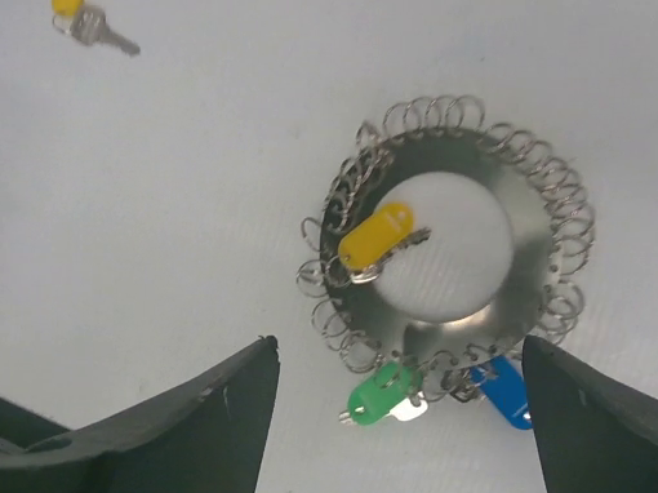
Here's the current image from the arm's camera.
To swap the places of the blue-tagged key at (503, 387) and the green-tagged key at (381, 392), which way in the image must the green-tagged key at (381, 392) move, left or right?
Right

Which side of the blue-tagged key at (503, 387), left or right as the camera sees it, would you poke so that it slides closer to the yellow-tagged key at (372, 239)?
Right

